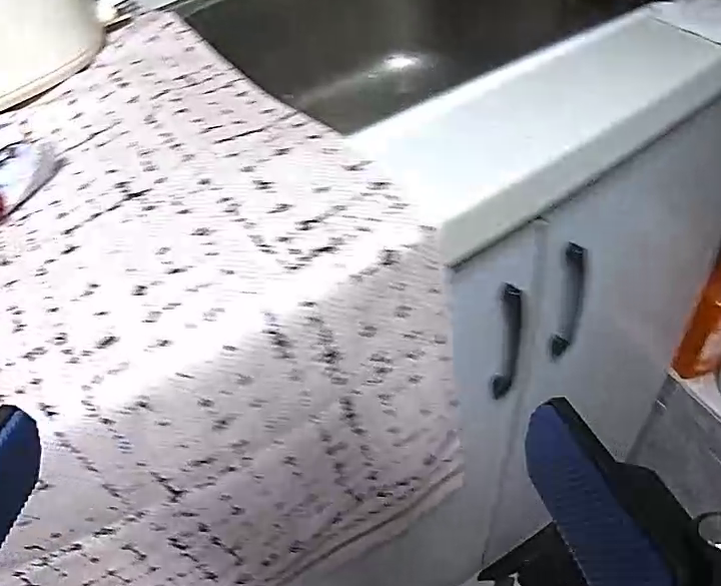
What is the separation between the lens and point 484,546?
849 millimetres

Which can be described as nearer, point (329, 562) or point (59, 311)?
point (59, 311)

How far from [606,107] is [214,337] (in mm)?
269

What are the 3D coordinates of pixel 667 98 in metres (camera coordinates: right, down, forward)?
(0.209, -0.122, 0.361)

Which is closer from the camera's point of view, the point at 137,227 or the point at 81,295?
the point at 81,295

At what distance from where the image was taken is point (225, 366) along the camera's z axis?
274 millimetres

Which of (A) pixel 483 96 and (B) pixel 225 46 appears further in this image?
(B) pixel 225 46

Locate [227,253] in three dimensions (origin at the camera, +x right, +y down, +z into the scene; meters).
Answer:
(-0.066, -0.019, 0.303)

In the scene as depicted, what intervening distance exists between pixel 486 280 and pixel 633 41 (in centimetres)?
21.9

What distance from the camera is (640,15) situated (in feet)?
1.396

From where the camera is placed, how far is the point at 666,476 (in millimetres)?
939

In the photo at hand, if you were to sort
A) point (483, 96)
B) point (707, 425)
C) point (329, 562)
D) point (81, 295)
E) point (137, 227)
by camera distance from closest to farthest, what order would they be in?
point (81, 295) → point (137, 227) → point (483, 96) → point (329, 562) → point (707, 425)

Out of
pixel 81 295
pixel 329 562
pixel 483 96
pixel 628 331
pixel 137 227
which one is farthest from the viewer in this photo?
pixel 628 331

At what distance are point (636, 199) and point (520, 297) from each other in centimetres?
13.0

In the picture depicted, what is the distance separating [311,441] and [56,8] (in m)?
0.406

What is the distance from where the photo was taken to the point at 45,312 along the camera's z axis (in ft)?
0.960

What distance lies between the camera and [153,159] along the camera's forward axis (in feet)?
1.224

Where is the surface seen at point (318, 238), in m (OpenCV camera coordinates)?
(-0.020, -0.026, 0.300)

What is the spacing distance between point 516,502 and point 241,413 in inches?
23.06

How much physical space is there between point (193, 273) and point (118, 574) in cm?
19.8

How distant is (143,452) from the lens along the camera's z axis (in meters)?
0.279

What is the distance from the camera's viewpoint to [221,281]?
0.290m

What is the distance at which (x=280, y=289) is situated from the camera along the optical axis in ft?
0.924
